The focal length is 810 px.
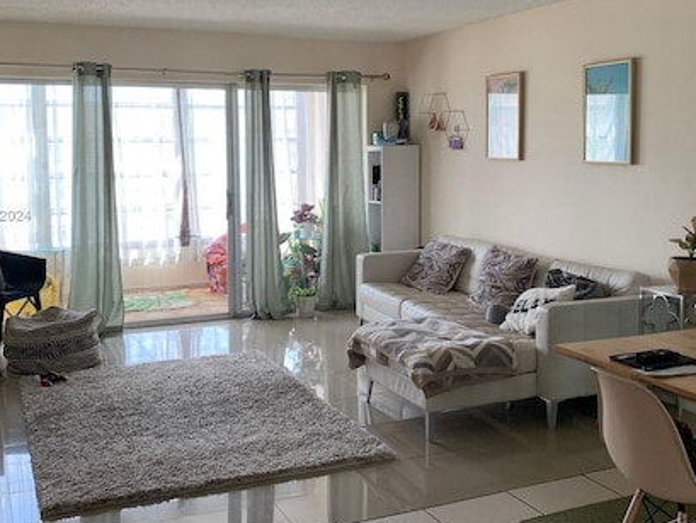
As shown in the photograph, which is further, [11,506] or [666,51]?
[666,51]

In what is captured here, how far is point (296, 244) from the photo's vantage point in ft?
25.4

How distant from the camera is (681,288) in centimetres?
437

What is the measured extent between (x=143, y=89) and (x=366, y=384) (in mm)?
3659

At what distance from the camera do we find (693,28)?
4.45m

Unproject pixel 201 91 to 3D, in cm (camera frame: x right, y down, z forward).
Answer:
(-134, -155, 735)

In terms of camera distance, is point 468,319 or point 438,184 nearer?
point 468,319

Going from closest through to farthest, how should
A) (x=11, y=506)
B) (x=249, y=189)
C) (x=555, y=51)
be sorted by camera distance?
(x=11, y=506) < (x=555, y=51) < (x=249, y=189)

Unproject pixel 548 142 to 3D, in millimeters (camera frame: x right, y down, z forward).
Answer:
(1427, -847, 5715)

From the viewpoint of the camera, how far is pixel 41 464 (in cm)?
400

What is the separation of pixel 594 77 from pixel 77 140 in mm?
3972

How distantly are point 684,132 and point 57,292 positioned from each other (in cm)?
521

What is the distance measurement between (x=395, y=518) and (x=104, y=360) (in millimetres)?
3225

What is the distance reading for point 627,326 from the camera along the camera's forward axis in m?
4.66

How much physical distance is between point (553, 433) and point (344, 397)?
1.29 meters

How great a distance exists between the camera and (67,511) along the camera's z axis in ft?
11.6

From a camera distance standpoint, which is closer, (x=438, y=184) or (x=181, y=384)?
(x=181, y=384)

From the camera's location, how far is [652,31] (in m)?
4.73

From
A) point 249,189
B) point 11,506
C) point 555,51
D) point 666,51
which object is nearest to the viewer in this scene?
point 11,506

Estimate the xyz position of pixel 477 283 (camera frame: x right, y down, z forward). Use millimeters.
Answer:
(941, 158, 5910)

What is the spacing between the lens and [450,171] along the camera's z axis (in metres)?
7.09

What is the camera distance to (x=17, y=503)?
3630 millimetres

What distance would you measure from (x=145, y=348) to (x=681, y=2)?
443cm
